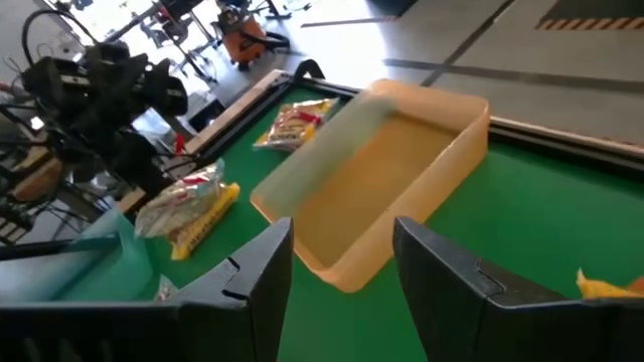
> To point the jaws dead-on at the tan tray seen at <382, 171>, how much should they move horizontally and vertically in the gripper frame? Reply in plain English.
The sideways and vertical offset from the gripper's axis to the tan tray seen at <382, 171> is 2.8 in right and 3.4 in down.
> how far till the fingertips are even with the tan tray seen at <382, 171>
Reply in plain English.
The tan tray seen at <382, 171> is 12.7 in ahead.
